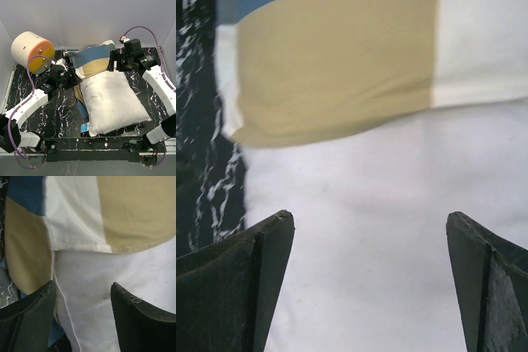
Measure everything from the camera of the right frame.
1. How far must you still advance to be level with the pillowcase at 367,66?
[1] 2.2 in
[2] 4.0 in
[2] 4.0 in
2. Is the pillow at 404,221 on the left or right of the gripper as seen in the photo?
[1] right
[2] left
[1] right
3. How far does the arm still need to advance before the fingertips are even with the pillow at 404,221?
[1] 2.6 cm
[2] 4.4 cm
[2] 4.4 cm
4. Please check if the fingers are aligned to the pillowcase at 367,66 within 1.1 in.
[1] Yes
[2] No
[1] Yes
